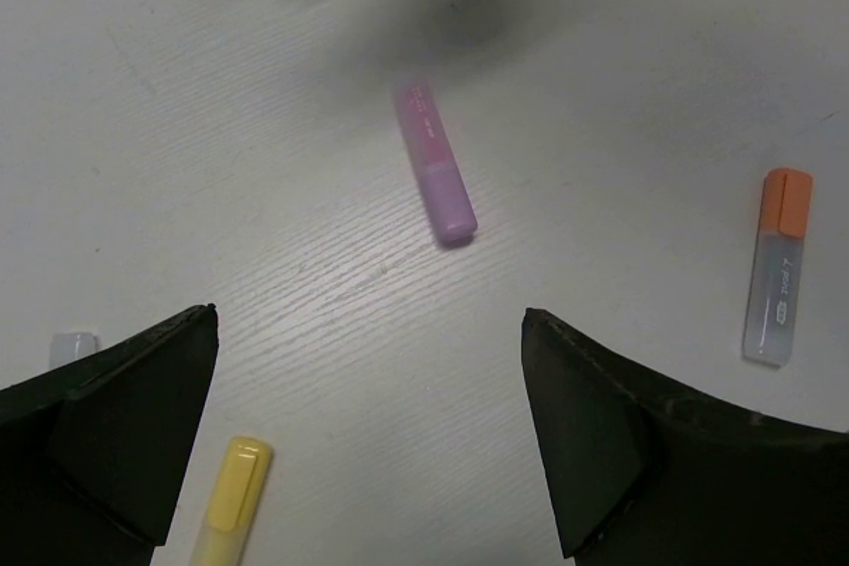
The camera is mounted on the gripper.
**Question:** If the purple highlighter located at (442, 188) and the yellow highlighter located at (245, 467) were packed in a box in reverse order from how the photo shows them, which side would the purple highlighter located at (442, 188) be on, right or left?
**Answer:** left

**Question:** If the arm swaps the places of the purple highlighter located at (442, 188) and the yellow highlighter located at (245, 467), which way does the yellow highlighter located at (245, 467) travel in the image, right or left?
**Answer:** right

